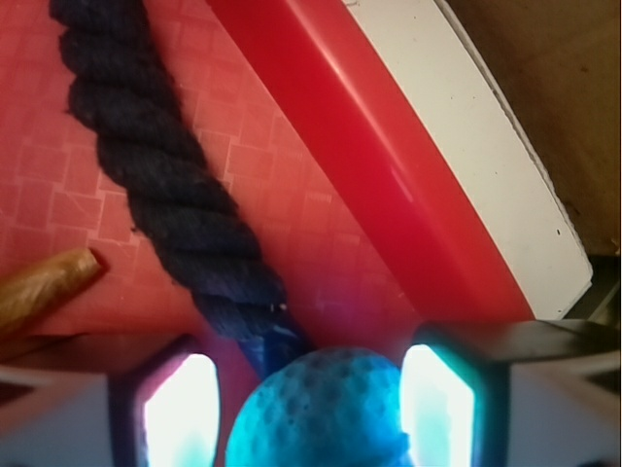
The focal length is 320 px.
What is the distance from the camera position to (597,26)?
0.07 m

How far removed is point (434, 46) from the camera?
88 millimetres

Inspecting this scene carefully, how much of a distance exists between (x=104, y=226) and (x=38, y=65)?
1.47 inches

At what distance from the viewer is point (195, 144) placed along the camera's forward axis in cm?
6.3

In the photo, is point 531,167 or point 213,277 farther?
point 531,167

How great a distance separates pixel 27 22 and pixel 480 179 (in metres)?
0.12

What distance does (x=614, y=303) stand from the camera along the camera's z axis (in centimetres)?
10.4

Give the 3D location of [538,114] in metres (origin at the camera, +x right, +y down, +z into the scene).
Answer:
(0.077, -0.039, 0.095)

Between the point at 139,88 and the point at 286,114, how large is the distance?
3.0cm

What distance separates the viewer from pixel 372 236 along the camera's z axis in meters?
0.07

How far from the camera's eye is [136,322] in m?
0.07

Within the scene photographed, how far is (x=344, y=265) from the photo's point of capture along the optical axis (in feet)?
0.24

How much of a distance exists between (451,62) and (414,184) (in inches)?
2.13

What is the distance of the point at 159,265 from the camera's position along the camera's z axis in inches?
2.61

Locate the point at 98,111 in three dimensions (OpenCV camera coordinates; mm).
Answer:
(-35, -22, 54)

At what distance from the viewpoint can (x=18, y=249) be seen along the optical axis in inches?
2.38

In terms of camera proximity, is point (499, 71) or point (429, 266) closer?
point (429, 266)

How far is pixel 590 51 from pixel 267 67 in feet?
0.27

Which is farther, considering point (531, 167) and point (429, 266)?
point (531, 167)

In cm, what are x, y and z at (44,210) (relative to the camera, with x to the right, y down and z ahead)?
(-5.1, -0.6, 6.2)

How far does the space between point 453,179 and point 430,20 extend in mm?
58
